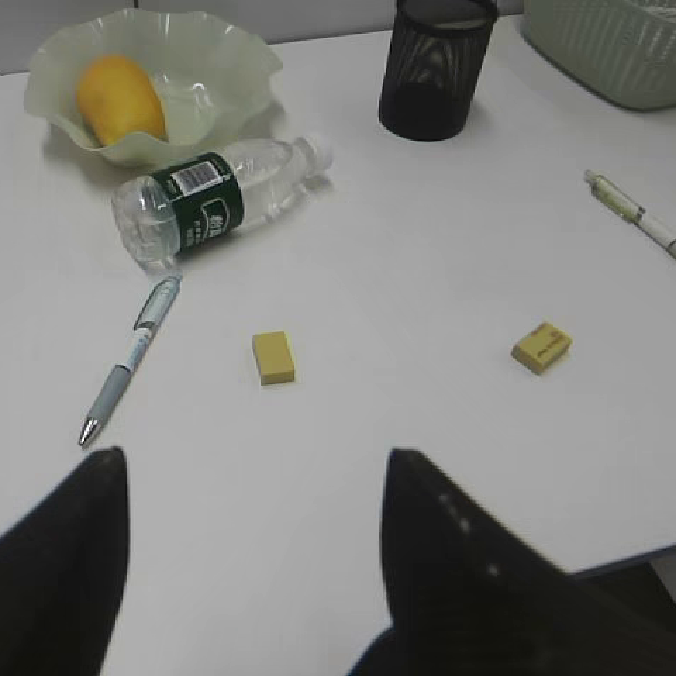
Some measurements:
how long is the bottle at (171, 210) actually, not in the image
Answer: 175 mm
